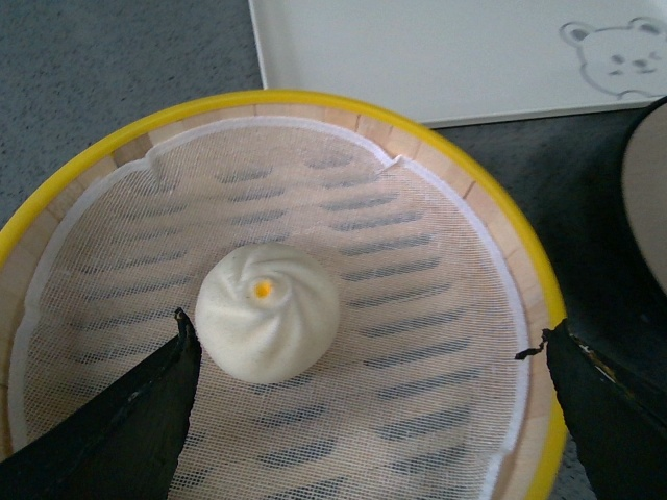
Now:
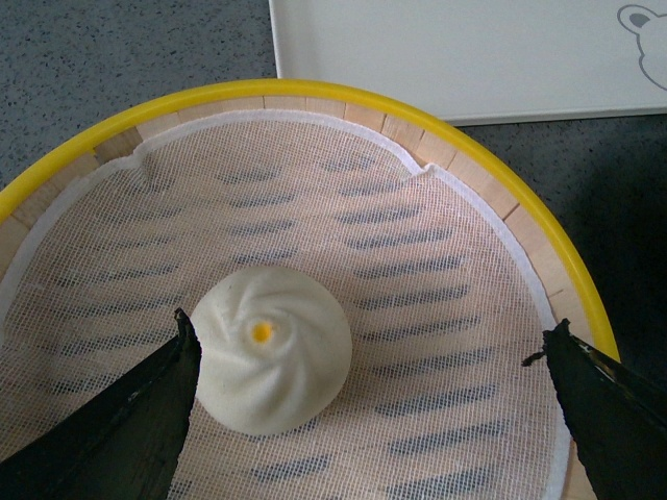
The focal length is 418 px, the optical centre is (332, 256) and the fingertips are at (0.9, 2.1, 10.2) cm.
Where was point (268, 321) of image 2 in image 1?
[267, 280]
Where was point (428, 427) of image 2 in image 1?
[411, 375]
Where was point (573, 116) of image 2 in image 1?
[527, 116]
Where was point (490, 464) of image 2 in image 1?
[465, 402]
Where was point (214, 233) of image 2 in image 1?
[216, 224]
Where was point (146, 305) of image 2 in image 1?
[160, 286]
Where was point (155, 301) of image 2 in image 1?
[168, 282]
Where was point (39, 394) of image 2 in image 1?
[69, 363]
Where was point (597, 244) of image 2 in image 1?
[554, 223]
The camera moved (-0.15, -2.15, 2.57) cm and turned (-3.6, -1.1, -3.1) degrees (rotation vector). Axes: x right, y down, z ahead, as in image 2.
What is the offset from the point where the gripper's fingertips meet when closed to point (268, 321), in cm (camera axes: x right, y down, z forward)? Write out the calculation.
In image 1: (267, 280)
Lens distortion: small
With the camera's turn undone = (267, 280) rotated by (3.6, 1.1, 3.1) degrees = (275, 250)
Disparity in y = 250 - 321 = -71 px
Pixels from centre = 250 - 256 = -6 px
Depth = (focal length * move down - pixels from centre * move ahead) / disparity = (418 * (-2.15) - (-6) * 2.57) / (-71) = (-898.7 - (-15.42)) / (-71) = -883.28 / (-71) = 12.4 cm
Right of the camera = (x - centre x) * depth / focal length = (268 - 332) * 12.4 / 418 = -1.9 cm
Down from the camera = (y - centre y) * depth / focal length = (321 - 256) * 12.4 / 418 = 1.9 cm
Offset = (right, down, depth) - fingertips = (-1.9, 1.9, 12.4) - (0.9, 2.1, 10.2) = (-2.8, -0.2, 2.2) cm
Is that point where the fingertips would close? no
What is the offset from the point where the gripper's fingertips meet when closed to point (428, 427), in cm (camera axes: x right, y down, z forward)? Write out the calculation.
In image 1: (411, 375)
Lens distortion: small
With the camera's turn undone = (411, 375) rotated by (3.6, 1.1, 3.1) degrees = (412, 352)
Disparity in y = 352 - 427 = -75 px
Pixels from centre = 352 - 256 = 96 px
Depth = (focal length * move down - pixels from centre * move ahead) / disparity = (418 * (-2.15) - 96 * 2.57) / (-75) = (-898.7 - 246.72) / (-75) = -1145.42 / (-75) = 15.3 cm
Right of the camera = (x - centre x) * depth / focal length = (428 - 332) * 15.3 / 418 = 3.5 cm
Down from the camera = (y - centre y) * depth / focal length = (427 - 256) * 15.3 / 418 = 6.3 cm
Offset = (right, down, depth) - fingertips = (3.5, 6.3, 15.3) - (0.9, 2.1, 10.2) = (2.6, 4.2, 5.1) cm
Is that point where the fingertips would close? no
